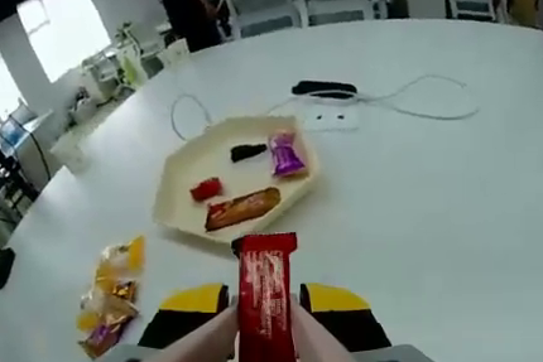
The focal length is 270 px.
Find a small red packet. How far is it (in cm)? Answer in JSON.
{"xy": [206, 188], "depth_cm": 31.4}
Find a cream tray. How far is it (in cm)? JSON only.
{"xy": [182, 179], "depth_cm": 35.6}
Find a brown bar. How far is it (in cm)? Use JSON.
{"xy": [243, 208], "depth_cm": 27.3}
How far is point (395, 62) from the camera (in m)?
0.462
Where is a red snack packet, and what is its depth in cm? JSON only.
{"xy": [267, 334], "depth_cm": 9.7}
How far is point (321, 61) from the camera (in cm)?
55.7
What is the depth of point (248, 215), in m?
0.270
